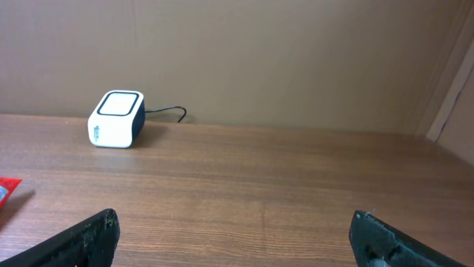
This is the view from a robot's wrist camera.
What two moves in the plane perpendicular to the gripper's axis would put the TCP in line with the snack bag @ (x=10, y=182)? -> 32.3 centimeters to the left, then 13.6 centimeters down.
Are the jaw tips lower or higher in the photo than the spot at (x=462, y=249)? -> Higher.
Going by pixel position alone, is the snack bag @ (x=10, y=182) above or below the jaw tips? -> Above.
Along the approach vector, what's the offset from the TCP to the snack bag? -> About 20.7 centimeters.
